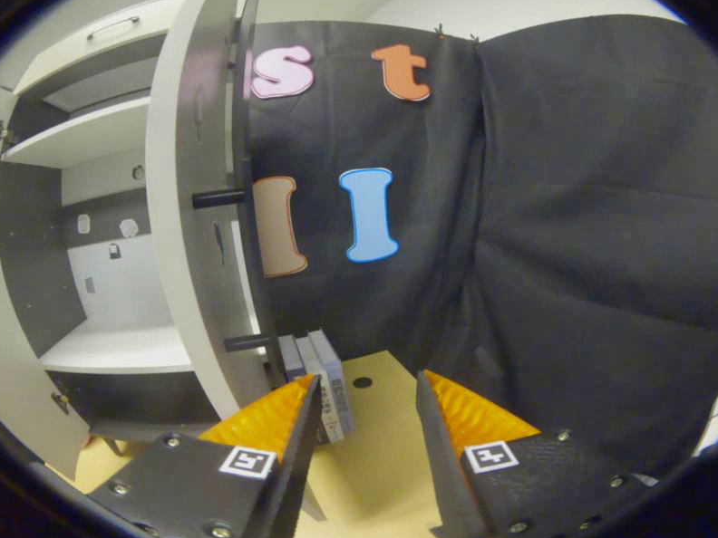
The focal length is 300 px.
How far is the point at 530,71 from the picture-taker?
0.342m

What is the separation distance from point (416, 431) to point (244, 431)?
0.290m

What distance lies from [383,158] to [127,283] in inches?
17.42

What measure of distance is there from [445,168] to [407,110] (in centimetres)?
13.7

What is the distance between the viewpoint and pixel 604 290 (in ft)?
0.997

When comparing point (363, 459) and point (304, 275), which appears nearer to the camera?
point (363, 459)

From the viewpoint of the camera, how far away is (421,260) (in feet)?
1.633

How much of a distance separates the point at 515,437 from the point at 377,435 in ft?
0.946

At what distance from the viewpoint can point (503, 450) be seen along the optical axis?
62 millimetres

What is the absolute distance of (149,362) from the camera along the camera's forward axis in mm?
231

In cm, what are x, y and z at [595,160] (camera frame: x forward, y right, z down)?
(29.2, 34.6, -17.5)

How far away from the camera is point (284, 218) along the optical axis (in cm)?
42.2

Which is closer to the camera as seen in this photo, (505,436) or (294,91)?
(505,436)

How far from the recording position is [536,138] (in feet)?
1.238

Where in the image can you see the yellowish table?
[381, 485]

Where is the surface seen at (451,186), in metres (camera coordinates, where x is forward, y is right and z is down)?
(0.474, 0.164, -0.165)

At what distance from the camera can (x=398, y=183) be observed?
0.462 meters

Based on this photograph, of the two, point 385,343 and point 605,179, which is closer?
point 605,179
